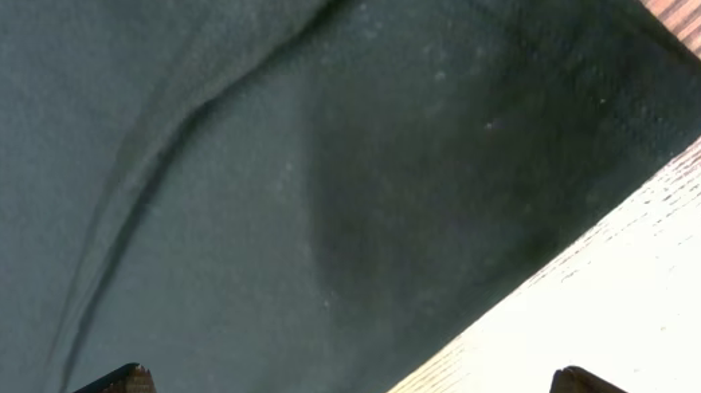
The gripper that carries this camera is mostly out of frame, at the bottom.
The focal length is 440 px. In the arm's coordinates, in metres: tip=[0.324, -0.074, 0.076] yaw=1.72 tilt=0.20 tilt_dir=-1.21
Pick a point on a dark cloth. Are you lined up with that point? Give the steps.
Dark cloth: pixel (257, 176)
Spot straight below the gripper: (393, 223)
Error right in the image ≈ -0.053 m
Error up in the image ≈ 0.015 m
Image right, in the arm's axes = (cos(yaw), sin(yaw)) = (cos(1.72), sin(1.72)) = (-0.149, 0.989)
Image up, in the arm's axes = (-sin(yaw), cos(yaw)) = (-0.989, -0.149)
Move = error right × image right + error up × image up = -0.053 × (-0.149, 0.989) + 0.015 × (-0.989, -0.149) = (-0.007, -0.055) m
New position = tip + move = (0.324, -0.074) + (-0.007, -0.055) = (0.317, -0.129) m
Length of the move = √((-0.007)² + (-0.055)²) = 0.055 m
Lined up (within 0.02 m)? 0.055 ≥ 0.02, so no
